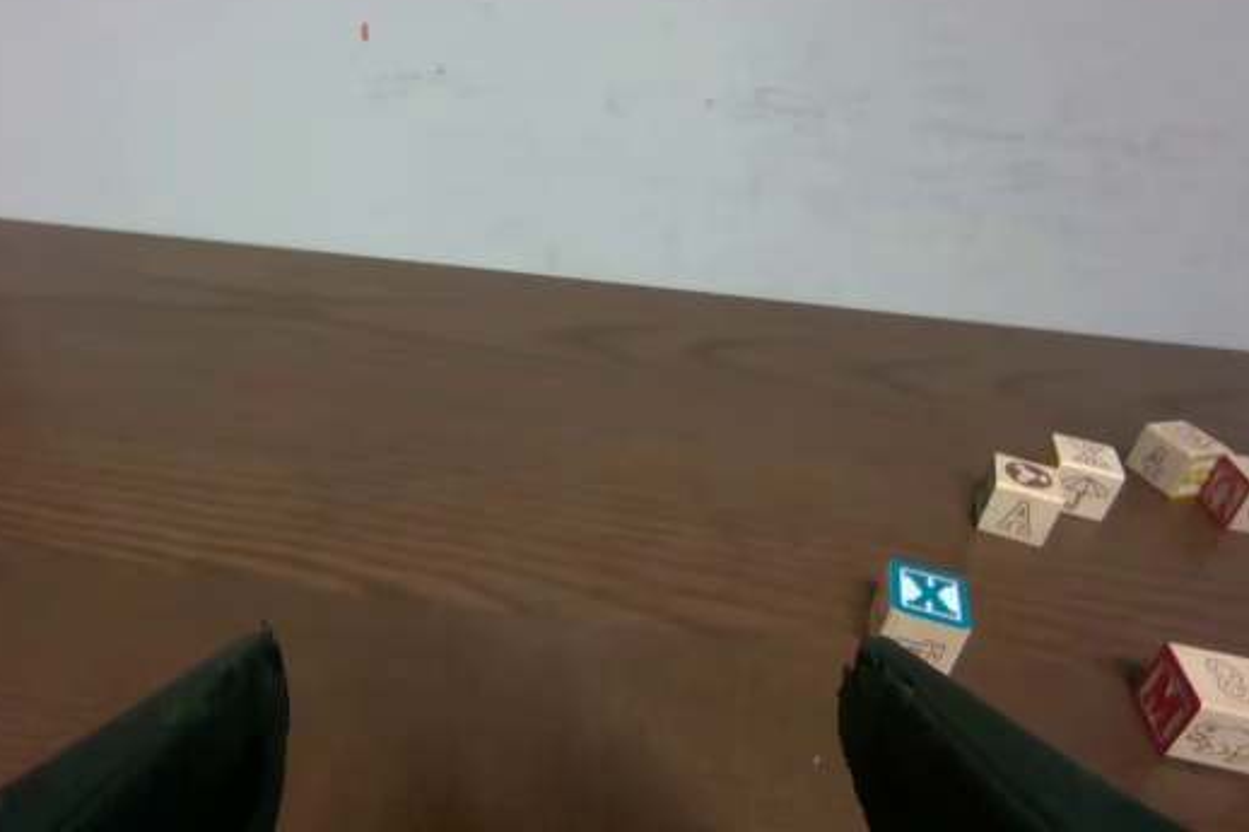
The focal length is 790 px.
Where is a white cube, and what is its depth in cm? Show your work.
Pixel: (1088, 461)
Endpoints: (1089, 442), (1089, 517)
Apparent span = 517 - 442 = 75 px
Real span ~ 3.8 cm
Distance = focal length * real span / apparent span = 790 * 3.8 / 75 = 40.0 cm
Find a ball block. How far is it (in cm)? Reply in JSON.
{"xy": [924, 616], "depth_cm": 29.2}
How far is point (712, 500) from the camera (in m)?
0.392
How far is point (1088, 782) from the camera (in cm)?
6.1
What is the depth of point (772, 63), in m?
0.519
